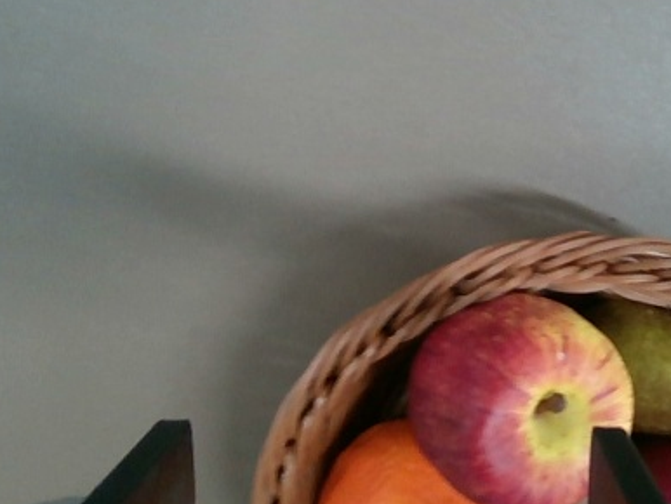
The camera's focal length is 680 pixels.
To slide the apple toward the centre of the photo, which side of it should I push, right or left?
right
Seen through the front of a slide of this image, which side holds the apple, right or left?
right
